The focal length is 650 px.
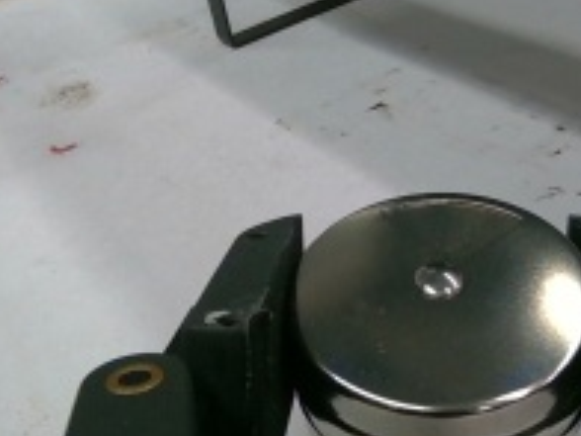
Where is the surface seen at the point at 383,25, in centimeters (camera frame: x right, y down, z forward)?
(5.1, -10.2, 34.1)

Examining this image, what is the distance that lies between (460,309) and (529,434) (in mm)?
16

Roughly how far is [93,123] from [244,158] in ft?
0.28

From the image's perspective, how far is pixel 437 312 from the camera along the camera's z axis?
73mm

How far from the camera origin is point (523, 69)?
0.918 feet

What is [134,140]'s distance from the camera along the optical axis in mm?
287

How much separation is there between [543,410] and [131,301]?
6.44 inches

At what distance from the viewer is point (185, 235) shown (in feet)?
0.75

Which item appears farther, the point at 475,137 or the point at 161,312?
the point at 475,137

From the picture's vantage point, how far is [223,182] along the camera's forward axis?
0.25 m

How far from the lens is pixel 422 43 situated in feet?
1.04

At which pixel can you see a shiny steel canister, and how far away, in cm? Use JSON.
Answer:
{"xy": [440, 410], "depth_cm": 6.2}

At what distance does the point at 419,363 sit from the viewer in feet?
0.22

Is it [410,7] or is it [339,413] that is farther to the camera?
[410,7]

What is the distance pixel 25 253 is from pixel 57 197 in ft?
0.10

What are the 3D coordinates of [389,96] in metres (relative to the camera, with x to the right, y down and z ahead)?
(0.044, -0.053, 0.280)

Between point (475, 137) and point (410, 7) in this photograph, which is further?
point (410, 7)

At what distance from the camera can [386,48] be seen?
0.32 meters

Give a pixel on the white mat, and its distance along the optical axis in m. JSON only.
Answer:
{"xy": [42, 244], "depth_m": 0.241}
